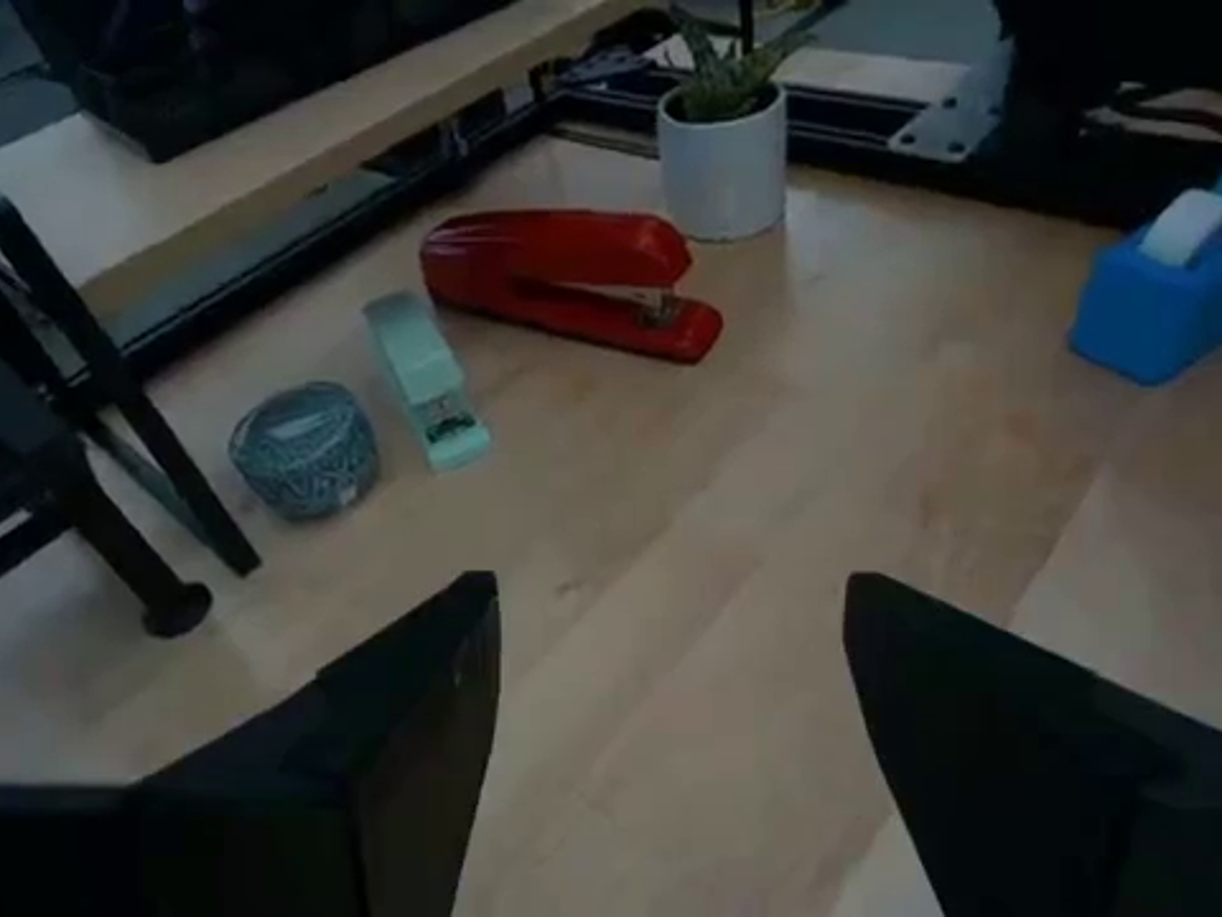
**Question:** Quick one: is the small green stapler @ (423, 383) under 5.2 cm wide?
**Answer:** yep

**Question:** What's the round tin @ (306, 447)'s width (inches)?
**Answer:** about 2.4 in

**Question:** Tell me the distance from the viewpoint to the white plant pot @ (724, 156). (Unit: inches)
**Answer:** about 18.2 in

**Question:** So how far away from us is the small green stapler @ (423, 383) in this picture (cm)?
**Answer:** about 37.4 cm

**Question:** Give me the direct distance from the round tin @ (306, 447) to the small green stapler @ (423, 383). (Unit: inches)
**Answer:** about 2.3 in

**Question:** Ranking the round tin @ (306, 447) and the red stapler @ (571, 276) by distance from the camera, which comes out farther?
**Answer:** the red stapler

